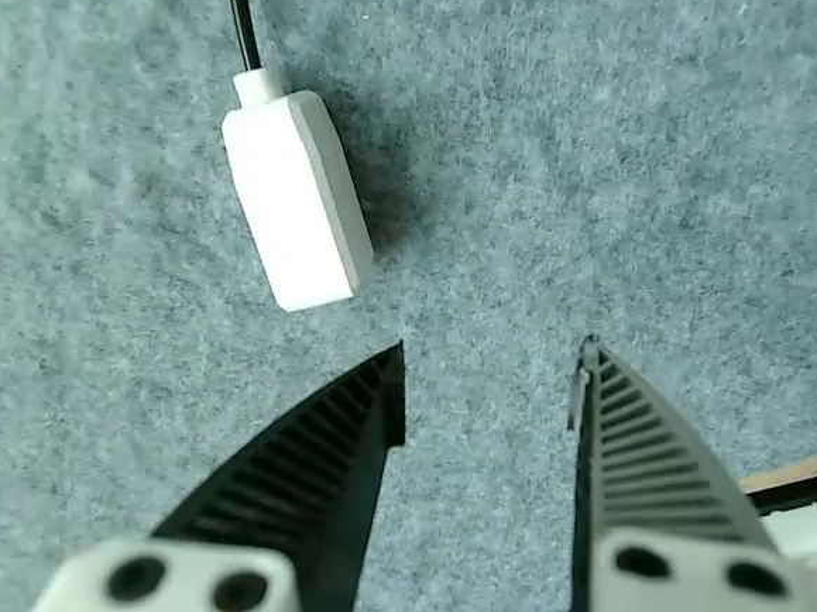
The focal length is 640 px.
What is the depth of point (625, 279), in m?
0.185
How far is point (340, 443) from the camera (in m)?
0.104
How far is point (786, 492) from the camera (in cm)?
22.2
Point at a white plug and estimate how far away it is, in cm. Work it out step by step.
Pixel: (284, 147)
Endpoints: (259, 69), (329, 301)
Span in pixels = sqrt((329 - 259)**2 + (301 - 69)**2) = 242 px
Physical span ~ 5.6 cm
Distance = focal length * physical span / span in pixels = 640 * 5.6 / 242 = 14.8 cm
